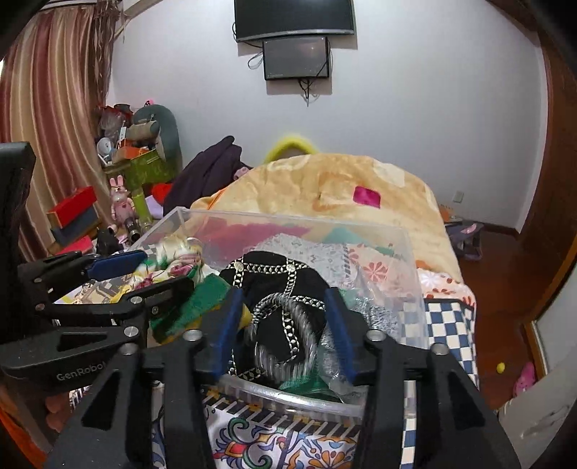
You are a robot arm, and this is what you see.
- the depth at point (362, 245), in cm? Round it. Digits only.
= 21
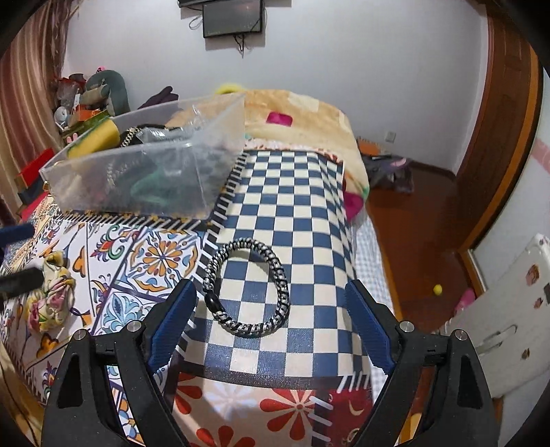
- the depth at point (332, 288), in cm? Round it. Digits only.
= 13
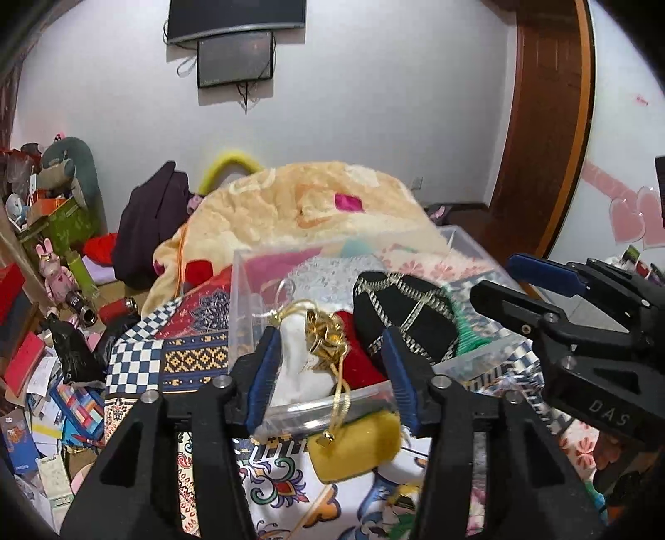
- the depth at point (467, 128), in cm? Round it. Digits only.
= 160
